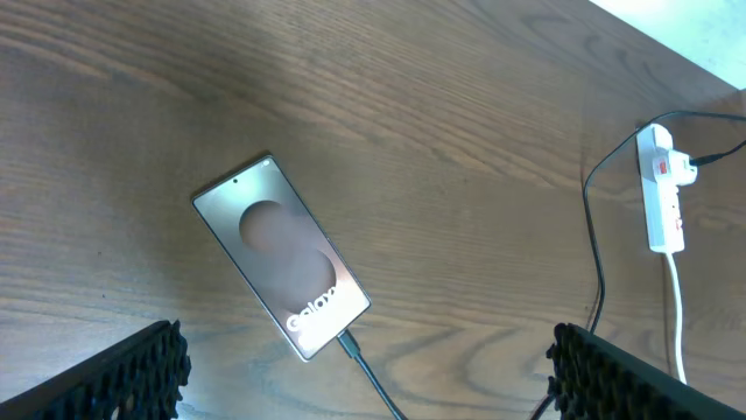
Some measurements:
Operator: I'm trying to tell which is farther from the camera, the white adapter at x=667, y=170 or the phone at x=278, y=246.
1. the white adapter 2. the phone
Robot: 1.
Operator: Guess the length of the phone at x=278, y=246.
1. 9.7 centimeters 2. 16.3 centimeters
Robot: 2.
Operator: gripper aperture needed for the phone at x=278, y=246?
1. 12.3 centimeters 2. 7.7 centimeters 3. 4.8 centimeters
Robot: 2.
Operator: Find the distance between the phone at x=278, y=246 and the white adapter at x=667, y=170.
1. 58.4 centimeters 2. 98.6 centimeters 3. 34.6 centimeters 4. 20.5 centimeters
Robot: 1.
